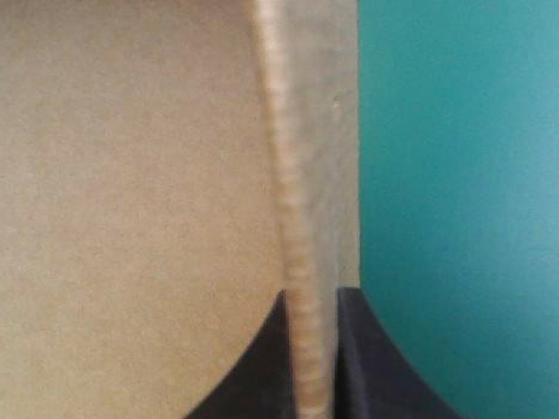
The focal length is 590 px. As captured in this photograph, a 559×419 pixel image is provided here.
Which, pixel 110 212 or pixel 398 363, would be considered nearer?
pixel 398 363

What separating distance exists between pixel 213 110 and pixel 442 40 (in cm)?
32.1

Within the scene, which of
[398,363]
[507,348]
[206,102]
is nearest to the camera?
[398,363]

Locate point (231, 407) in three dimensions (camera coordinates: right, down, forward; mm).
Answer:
(-6, 25, 79)

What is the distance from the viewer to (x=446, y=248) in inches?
15.77

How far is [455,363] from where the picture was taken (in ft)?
1.235

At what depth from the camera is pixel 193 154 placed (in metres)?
0.194

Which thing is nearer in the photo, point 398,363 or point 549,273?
point 398,363

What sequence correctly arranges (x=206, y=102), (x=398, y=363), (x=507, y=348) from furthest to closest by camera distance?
(x=507, y=348), (x=206, y=102), (x=398, y=363)

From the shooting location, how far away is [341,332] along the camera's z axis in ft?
0.328

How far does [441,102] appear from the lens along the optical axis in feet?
1.438

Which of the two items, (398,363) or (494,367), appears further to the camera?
(494,367)

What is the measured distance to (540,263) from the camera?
36.9 centimetres

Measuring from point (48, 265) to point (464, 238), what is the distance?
27.1 centimetres

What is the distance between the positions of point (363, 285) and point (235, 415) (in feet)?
1.159

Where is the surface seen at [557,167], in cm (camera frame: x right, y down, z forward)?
(18.2, -2.7, 38.2)

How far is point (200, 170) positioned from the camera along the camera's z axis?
194 millimetres

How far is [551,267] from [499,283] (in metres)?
0.033

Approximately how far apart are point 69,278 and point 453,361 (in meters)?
0.253

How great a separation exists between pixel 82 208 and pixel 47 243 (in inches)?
0.79

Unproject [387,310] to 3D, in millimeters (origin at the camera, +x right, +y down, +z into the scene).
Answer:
(74, 69, 408)

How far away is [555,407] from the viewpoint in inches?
13.49

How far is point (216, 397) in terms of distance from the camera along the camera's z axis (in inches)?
3.23
